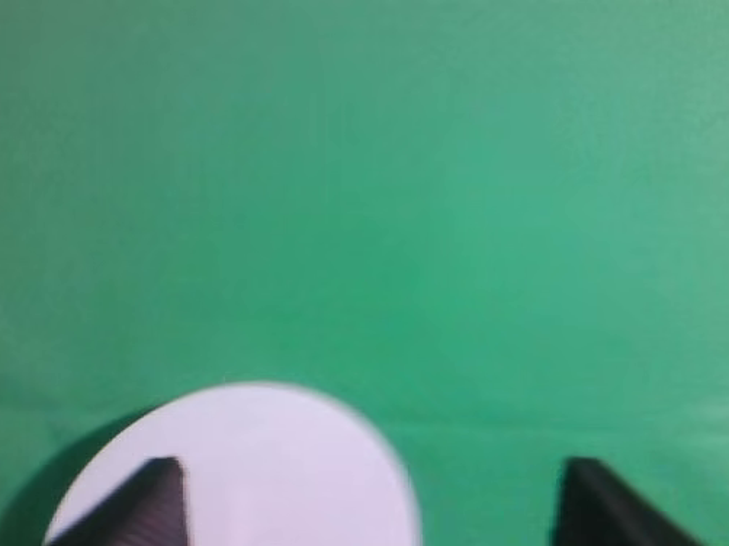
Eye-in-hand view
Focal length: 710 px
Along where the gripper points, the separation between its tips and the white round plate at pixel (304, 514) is 9.4 cm.
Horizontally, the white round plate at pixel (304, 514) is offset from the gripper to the left.
